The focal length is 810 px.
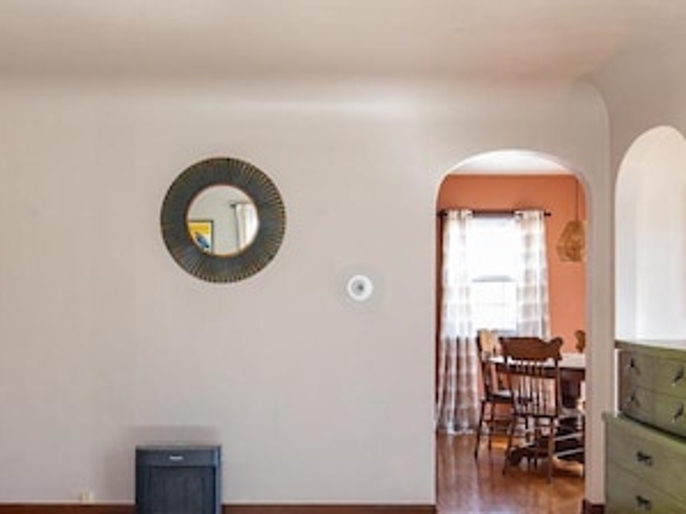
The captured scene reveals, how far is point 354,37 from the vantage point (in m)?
3.76

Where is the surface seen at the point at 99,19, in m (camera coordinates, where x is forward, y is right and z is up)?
(3.51, -1.05, 1.02)

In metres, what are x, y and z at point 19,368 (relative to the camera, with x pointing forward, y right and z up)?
(4.49, -1.85, -0.63)

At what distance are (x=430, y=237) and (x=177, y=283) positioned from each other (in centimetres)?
147

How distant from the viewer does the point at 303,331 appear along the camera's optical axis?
4625 millimetres

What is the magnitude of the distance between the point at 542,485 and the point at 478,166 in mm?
3138

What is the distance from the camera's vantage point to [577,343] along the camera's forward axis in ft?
24.3

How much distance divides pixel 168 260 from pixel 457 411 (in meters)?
4.12

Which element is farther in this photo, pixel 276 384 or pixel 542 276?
pixel 542 276

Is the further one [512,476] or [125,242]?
[512,476]

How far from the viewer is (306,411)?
4593 mm

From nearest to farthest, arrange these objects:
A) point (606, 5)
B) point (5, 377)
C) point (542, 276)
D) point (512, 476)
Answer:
point (606, 5)
point (5, 377)
point (512, 476)
point (542, 276)

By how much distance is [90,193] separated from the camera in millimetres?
4589

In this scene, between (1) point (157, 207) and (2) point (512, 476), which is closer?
(1) point (157, 207)

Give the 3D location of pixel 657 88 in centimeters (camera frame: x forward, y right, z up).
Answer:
(406, 151, 81)

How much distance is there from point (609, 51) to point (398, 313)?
5.71 feet

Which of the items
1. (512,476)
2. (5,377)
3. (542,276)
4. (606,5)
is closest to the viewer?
(606,5)

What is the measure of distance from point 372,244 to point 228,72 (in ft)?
4.09

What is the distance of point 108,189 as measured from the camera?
4596 millimetres

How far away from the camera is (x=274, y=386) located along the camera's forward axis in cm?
459

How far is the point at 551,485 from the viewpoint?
5.56m

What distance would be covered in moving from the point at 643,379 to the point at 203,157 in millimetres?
2736

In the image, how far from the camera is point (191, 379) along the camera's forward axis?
15.0ft
